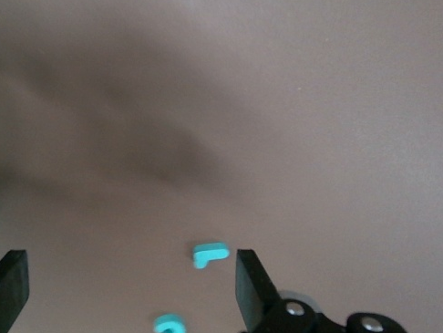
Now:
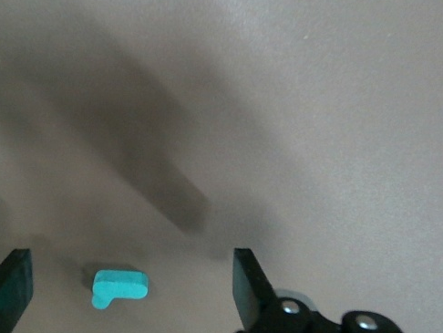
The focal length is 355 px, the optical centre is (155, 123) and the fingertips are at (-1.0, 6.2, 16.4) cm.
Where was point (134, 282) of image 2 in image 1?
[219, 248]
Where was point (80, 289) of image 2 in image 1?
[184, 259]
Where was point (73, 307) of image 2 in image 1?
[182, 271]
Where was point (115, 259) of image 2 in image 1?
[204, 236]
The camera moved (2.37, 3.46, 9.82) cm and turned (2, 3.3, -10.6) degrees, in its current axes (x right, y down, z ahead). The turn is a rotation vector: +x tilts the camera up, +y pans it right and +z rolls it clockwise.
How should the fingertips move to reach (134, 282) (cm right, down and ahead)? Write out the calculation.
Match in image 1: (219, 248)
Lens distortion: small
Corrected for the turn = (219, 248) rotated by (-2, -3.3, 10.6) degrees = (174, 269)
Parallax in x = 174 - 134 = 40 px
Pixels from centre = 174 - 155 = 19 px
Depth = (focal length * move right - pixels from centre * move ahead) / parallax = (355 * 2.37 - 19 * 9.82) / 40 = (841.35 - 186.58) / 40 = 654.77 / 40 = 16.4 cm
Right of the camera = (x - centre x) * depth / focal length = (134 - 155) * 16.4 / 355 = -1.0 cm
Down from the camera = (y - centre y) * depth / focal length = (282 - 123) * 16.4 / 355 = 7.3 cm
From the fingertips = (right, down, depth) - fingertips = (-1.0, 7.3, 16.4) - (-1.0, 6.2, 16.4) = (0.0, 1.1, 0.0) cm
If I closed now, would that point be between the fingertips? maybe
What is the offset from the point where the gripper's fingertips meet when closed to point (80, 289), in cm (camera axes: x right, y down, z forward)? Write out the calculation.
Match in image 1: (184, 259)
Lens distortion: small
Corrected for the turn = (184, 259) rotated by (-2, -3.3, 10.6) degrees = (137, 274)
Parallax in x = 137 - 80 = 57 px
Pixels from centre = 137 - 155 = -18 px
Depth = (focal length * move right - pixels from centre * move ahead) / parallax = (355 * 2.37 - (-18) * 9.82) / 57 = (841.35 - (-176.76)) / 57 = 1018.11 / 57 = 17.9 cm
Right of the camera = (x - centre x) * depth / focal length = (80 - 155) * 17.9 / 355 = -3.8 cm
Down from the camera = (y - centre y) * depth / focal length = (289 - 123) * 17.9 / 355 = 8.4 cm
From the fingertips = (right, down, depth) - fingertips = (-3.8, 8.4, 17.9) - (-1.0, 6.2, 16.4) = (-2.8, 2.2, 1.5) cm
If I closed now, would that point be between the fingertips? no
